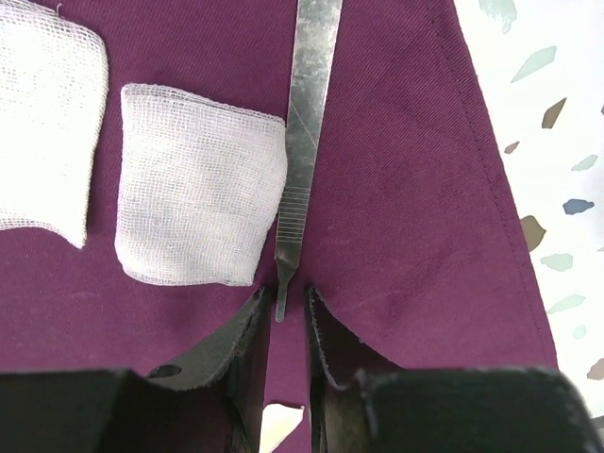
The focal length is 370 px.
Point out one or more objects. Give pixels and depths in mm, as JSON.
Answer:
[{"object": "flat metal instrument", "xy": [307, 123], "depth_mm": 109}]

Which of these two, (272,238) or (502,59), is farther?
(272,238)

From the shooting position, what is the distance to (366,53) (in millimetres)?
100

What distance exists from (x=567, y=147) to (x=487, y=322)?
8.2 centimetres

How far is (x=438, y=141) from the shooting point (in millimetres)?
115

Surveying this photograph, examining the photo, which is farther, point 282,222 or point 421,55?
point 282,222

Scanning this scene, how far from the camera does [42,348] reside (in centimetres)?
15.8

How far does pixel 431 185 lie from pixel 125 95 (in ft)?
0.317

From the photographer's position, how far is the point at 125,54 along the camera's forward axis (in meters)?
0.096

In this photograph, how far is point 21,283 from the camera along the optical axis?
13.7cm

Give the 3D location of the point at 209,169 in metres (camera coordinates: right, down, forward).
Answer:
(-0.030, -0.018, 0.112)

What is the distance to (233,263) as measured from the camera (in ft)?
0.439

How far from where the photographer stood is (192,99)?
10.1 cm

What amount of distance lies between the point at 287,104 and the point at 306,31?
0.020 m

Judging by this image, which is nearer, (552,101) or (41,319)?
(552,101)

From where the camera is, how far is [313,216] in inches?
5.04

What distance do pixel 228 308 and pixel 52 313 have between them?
0.232 ft

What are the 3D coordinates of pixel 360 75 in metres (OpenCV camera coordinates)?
(0.015, -0.044, 0.103)
